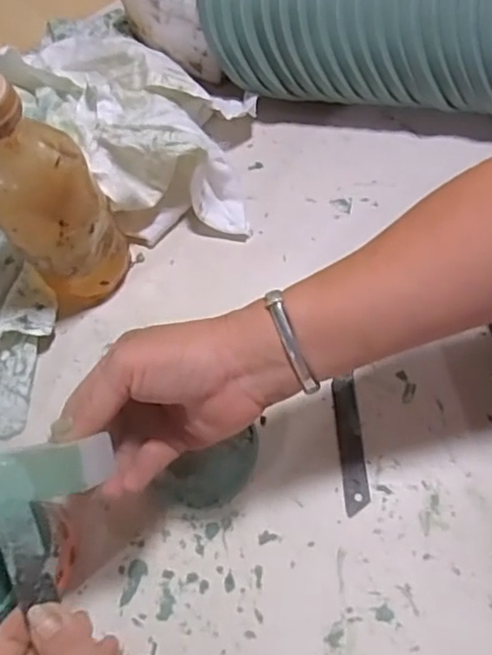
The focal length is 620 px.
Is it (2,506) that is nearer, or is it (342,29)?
(2,506)

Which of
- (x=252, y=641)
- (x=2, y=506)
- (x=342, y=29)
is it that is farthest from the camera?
(x=342, y=29)

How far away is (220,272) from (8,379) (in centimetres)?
17.7

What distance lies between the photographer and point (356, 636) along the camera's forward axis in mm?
420

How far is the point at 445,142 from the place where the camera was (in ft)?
1.796

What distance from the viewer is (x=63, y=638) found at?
32.2 cm

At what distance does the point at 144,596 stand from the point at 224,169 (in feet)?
1.030

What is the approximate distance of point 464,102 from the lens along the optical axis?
1.672ft

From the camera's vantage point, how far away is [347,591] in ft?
1.407

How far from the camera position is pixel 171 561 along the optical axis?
1.466 ft

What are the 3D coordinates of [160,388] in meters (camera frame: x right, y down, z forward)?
(-0.044, 0.030, 0.337)

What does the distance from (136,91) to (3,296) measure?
7.99 inches

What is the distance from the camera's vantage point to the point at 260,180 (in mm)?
547

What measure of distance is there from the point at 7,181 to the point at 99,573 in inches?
10.36

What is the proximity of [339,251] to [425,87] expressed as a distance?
0.540 ft

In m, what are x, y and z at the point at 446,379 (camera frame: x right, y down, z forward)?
(0.149, 0.037, 0.459)

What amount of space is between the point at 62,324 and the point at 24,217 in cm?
12.3

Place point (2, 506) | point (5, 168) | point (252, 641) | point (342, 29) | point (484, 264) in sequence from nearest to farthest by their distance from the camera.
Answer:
point (484, 264) < point (2, 506) < point (5, 168) < point (252, 641) < point (342, 29)

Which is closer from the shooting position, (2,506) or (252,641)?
(2,506)

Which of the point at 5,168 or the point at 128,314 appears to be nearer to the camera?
the point at 5,168

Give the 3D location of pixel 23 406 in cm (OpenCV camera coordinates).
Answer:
(-16.1, 5.4, 48.3)

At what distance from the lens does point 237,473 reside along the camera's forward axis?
457 millimetres

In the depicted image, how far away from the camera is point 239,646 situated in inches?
16.70
